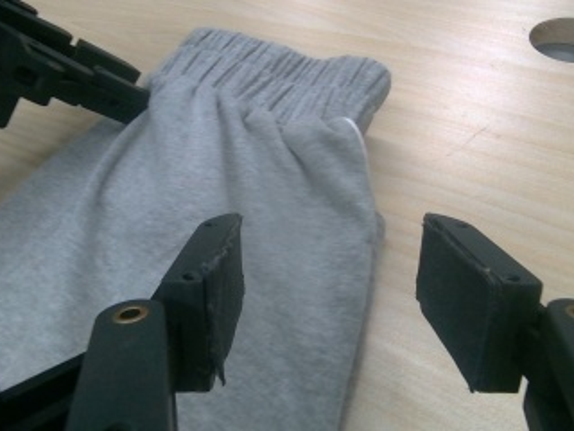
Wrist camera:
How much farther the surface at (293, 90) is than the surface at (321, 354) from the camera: 6.2 cm.
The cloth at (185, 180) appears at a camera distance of 16.5 cm.
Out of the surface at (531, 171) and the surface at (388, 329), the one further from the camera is the surface at (531, 171).
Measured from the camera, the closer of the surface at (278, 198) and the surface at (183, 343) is the surface at (183, 343).
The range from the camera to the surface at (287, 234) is 16.0 cm.
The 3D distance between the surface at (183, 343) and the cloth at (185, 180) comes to 10.4 cm.
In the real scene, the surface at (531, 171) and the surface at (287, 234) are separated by 12.7 cm, point to point.
